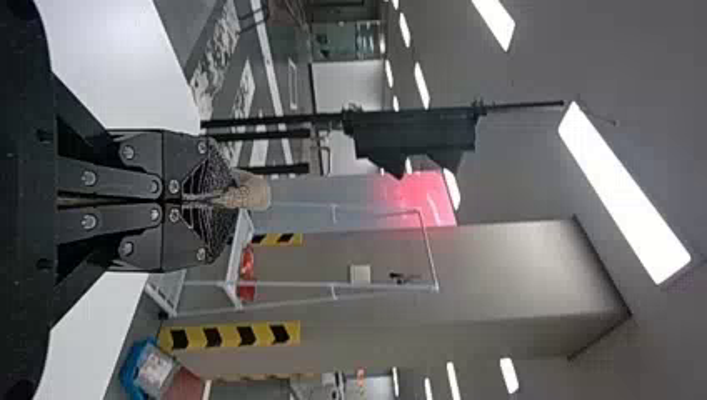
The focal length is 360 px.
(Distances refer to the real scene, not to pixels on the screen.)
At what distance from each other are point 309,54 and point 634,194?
6.985 metres

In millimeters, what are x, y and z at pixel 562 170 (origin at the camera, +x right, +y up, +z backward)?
(1508, 204, -2664)

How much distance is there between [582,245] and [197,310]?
2.448m

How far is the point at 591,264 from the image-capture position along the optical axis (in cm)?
227.0

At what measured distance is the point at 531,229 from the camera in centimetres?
246.0

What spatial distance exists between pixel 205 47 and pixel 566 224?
10.438 ft

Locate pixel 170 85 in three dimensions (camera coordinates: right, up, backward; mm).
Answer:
(-332, 199, -636)

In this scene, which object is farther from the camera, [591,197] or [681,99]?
[591,197]

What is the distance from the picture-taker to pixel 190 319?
207.9cm

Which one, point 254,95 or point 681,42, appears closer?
point 681,42

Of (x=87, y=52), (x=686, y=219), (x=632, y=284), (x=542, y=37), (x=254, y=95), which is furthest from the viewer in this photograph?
(x=254, y=95)

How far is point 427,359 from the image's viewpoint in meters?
2.517

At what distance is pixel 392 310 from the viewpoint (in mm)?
2108

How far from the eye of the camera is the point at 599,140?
2.157 metres

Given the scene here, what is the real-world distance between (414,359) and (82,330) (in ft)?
7.924

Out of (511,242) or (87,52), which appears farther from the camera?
(511,242)

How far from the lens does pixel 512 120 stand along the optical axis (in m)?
3.431

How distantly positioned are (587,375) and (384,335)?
60.20 inches

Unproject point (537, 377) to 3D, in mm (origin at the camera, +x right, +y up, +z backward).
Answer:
(1572, -1576, -3156)

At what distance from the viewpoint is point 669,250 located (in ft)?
5.747

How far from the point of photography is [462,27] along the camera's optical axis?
441.9 cm

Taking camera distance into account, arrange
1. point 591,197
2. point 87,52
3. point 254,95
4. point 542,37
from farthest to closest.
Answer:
point 254,95
point 542,37
point 591,197
point 87,52

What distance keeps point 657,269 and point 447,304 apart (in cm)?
107.4
